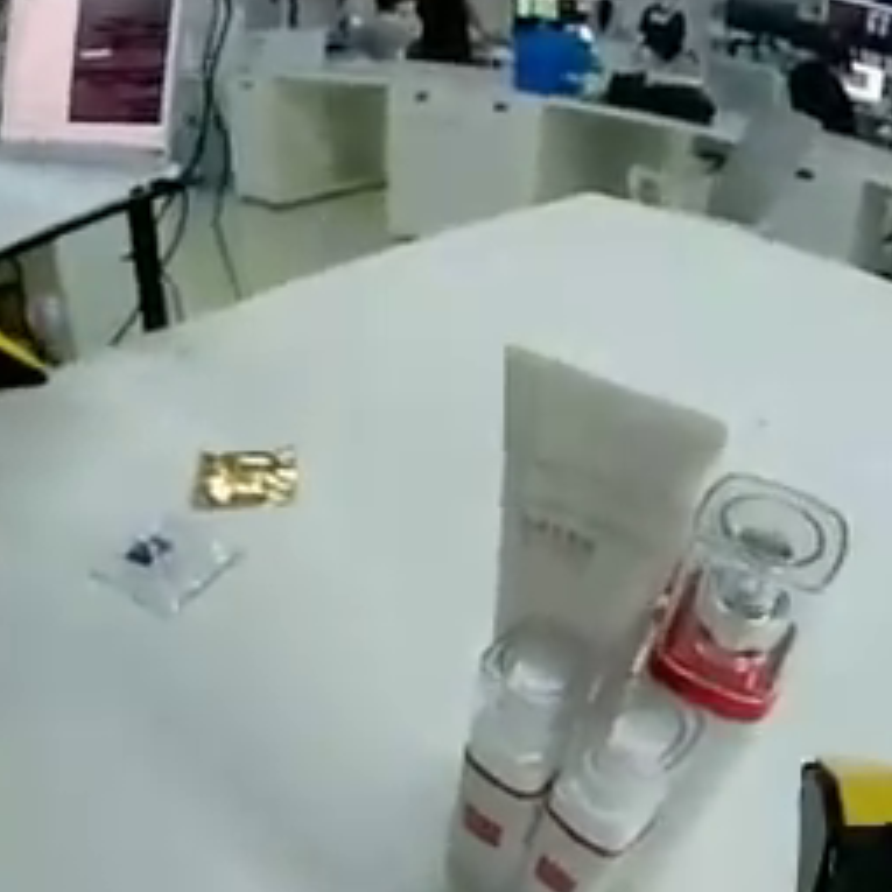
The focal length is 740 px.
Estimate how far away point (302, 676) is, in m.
0.333
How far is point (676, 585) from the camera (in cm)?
17.8
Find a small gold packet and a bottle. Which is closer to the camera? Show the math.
Small gold packet: pixel (229, 477), depth ≈ 47.0 cm
Bottle: pixel (533, 669), depth ≈ 18.5 cm
Compare the depths: 18.5 < 47.0
Closer to the camera: bottle
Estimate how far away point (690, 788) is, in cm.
18.4
